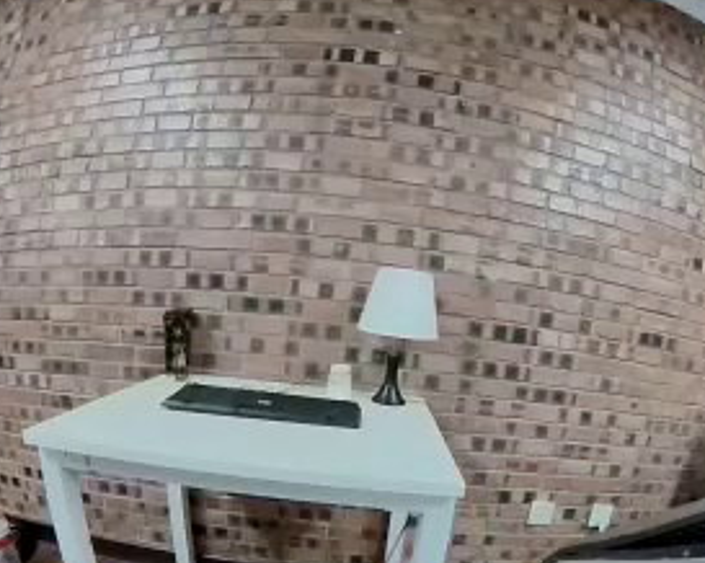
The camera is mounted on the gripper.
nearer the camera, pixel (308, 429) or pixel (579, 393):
pixel (308, 429)
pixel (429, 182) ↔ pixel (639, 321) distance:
82.6 centimeters
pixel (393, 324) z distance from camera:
95.7 centimeters
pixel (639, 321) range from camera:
111.3 centimeters
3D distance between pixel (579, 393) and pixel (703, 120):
116.1 centimeters
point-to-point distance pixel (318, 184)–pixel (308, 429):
73.9 centimeters
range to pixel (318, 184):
120.5 centimeters
